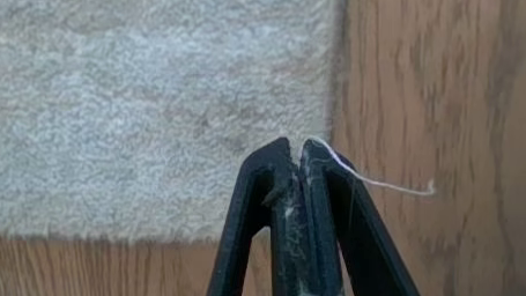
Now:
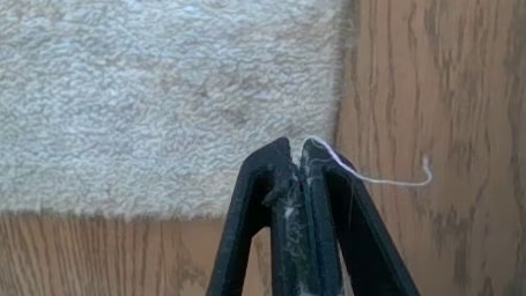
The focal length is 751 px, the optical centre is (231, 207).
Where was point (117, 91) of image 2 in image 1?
[123, 121]
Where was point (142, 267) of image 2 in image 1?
[144, 292]
